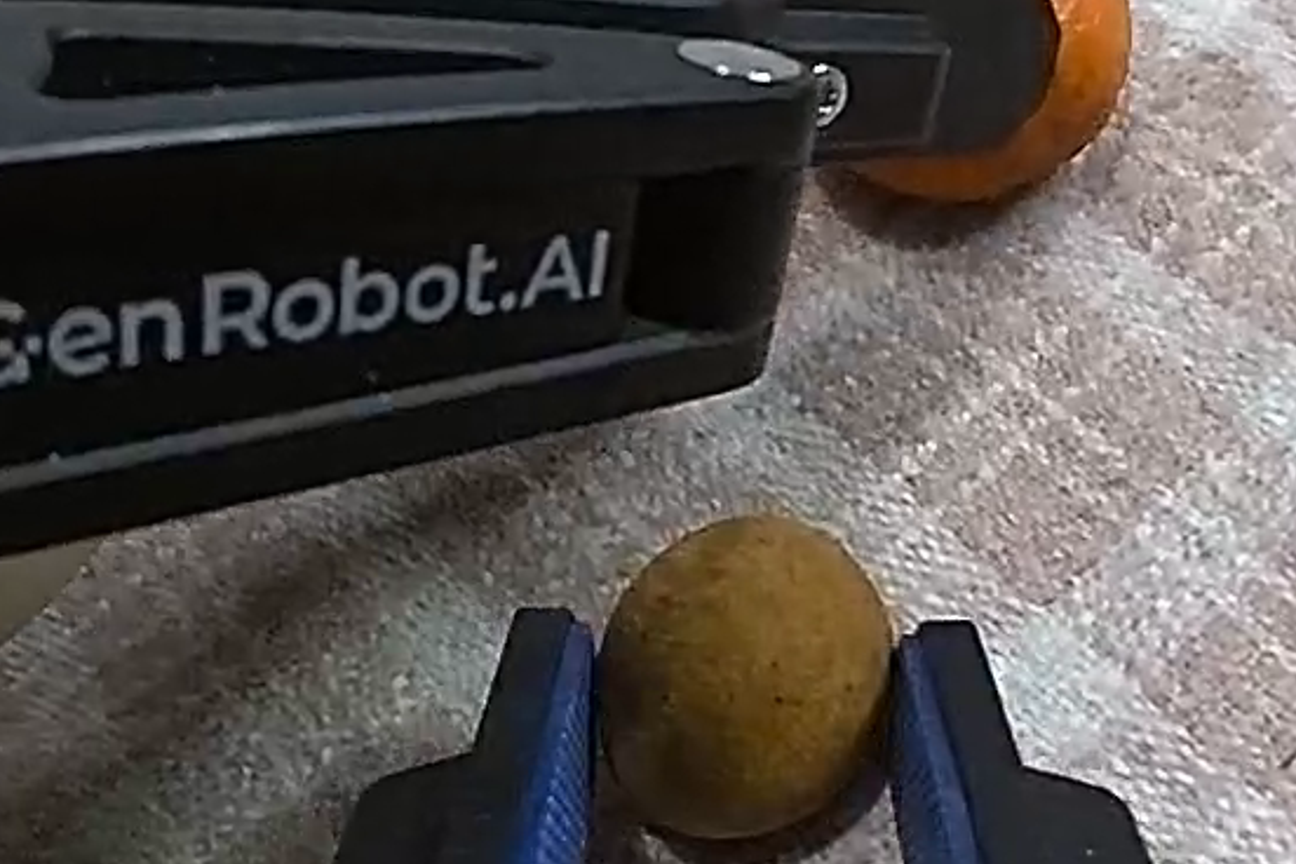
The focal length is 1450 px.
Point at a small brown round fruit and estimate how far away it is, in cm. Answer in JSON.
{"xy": [747, 703], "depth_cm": 11.2}
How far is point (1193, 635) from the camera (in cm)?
12.5
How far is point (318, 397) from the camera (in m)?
0.061
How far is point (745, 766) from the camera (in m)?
0.113
